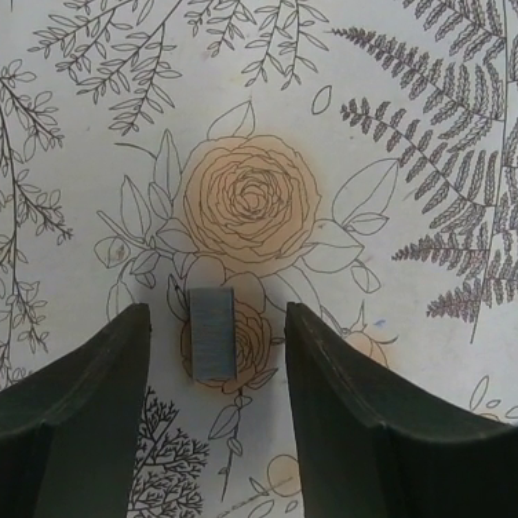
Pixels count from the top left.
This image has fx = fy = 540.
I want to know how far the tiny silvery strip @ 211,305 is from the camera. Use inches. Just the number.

6.0

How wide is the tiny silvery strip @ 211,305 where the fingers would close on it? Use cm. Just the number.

1.2

